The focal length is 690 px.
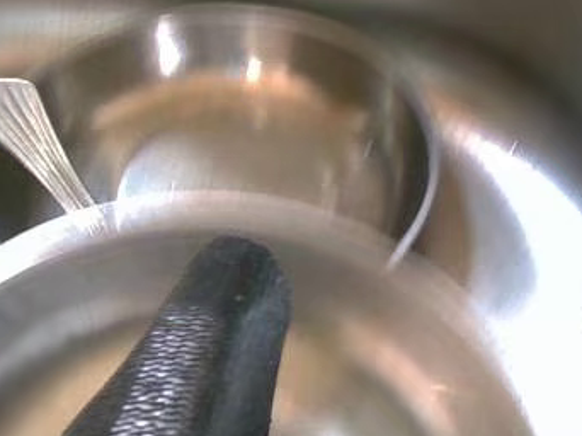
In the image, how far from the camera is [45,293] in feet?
0.672

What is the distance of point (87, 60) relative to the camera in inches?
12.57

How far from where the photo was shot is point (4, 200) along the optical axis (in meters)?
0.291

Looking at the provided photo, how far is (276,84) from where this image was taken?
0.317 meters

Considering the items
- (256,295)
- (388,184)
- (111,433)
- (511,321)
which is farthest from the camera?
(388,184)

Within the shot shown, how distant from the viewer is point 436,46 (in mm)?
292

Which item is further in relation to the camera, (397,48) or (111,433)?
(397,48)

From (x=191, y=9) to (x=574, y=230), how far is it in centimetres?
19.4

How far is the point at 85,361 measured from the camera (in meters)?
0.204

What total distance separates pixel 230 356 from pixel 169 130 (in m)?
0.249

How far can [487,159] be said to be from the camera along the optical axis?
0.910 feet

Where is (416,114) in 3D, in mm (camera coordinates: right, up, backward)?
(53, 44, -289)

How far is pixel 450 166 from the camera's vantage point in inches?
11.12

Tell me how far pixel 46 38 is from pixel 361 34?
0.147 metres

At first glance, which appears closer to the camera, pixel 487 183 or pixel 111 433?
pixel 111 433

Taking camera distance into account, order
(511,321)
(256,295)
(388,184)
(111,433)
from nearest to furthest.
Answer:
1. (111,433)
2. (256,295)
3. (511,321)
4. (388,184)

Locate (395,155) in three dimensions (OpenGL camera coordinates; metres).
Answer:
(0.044, 0.026, -0.289)

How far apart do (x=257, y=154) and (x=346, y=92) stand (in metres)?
0.048

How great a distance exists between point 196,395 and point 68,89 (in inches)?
10.81

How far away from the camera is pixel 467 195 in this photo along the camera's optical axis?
275 millimetres

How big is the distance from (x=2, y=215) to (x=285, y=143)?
115 mm

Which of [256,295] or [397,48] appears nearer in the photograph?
[256,295]

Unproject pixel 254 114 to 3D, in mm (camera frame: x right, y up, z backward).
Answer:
(-16, 46, -310)
